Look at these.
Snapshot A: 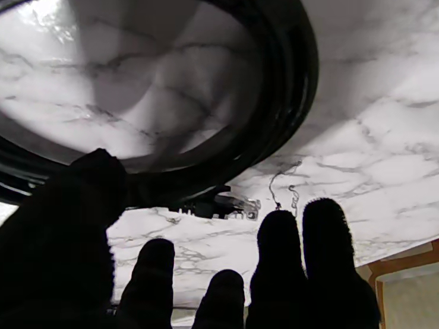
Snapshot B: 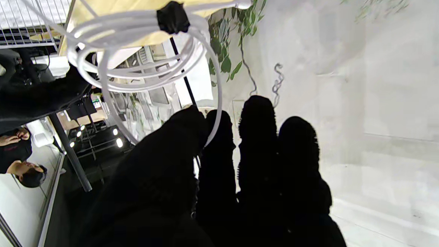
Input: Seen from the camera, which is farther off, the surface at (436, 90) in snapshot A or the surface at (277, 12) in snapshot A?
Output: The surface at (436, 90) in snapshot A
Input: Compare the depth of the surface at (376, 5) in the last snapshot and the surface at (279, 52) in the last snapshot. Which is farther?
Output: The surface at (279, 52) in the last snapshot
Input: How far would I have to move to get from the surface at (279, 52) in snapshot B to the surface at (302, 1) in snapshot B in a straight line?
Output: 14.1 centimeters
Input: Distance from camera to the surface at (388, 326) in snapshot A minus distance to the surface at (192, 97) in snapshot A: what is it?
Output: 43.7 centimeters
